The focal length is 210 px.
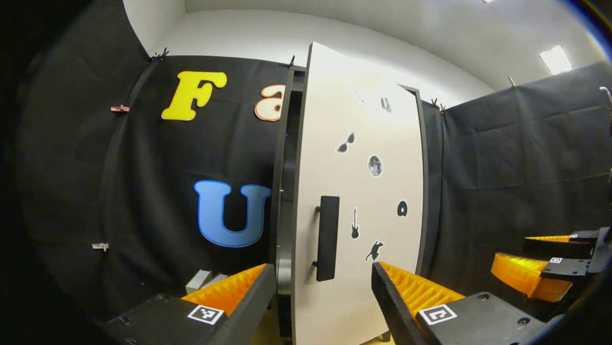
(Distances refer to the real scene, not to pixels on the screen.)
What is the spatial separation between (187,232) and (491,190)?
5.394 feet

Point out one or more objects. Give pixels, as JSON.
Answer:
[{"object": "cabinet door", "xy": [357, 203]}]

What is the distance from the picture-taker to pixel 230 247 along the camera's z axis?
814mm

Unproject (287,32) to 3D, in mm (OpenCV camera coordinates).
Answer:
(-193, -1371, 1411)

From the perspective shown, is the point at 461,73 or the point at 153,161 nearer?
the point at 153,161

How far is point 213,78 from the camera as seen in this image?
906mm

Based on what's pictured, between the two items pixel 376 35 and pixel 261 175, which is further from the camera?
pixel 376 35

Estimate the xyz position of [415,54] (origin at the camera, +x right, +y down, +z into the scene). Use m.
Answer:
(1.134, -1.434, 1.649)

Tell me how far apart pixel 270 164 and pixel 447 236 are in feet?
3.936

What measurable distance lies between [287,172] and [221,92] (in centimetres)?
71.9

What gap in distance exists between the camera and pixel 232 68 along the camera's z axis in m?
0.952

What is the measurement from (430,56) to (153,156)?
8.884 feet

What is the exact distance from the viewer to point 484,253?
2.584ft

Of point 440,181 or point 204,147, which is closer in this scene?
point 204,147

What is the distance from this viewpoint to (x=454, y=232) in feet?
3.396

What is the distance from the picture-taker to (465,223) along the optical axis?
3.221 feet

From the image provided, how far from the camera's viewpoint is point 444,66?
1713 millimetres

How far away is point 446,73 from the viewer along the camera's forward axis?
1.680 metres
